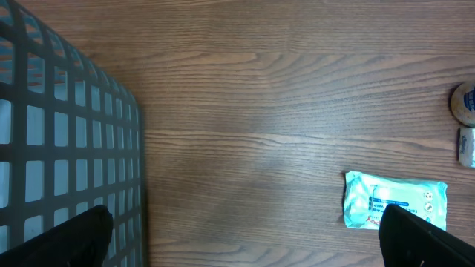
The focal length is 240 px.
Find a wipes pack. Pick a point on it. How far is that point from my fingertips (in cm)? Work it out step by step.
Where the fingertips would meet: pixel (236, 219), depth ≈ 9.5 cm
Wipes pack: pixel (375, 191), depth ≈ 31.1 cm
Forward = object depth - fingertip depth = 31.1 - 9.5 = 21.6 cm
Right of the fingertips ≈ 17.9 cm
Down from the fingertips ≈ 4.1 cm
Straight-line distance = √(forward² + right² + down²) = √(21.6² + 17.9² + 4.1²) = 28.4 cm
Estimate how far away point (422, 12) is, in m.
0.347
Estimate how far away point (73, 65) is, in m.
0.201
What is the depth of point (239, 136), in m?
0.357
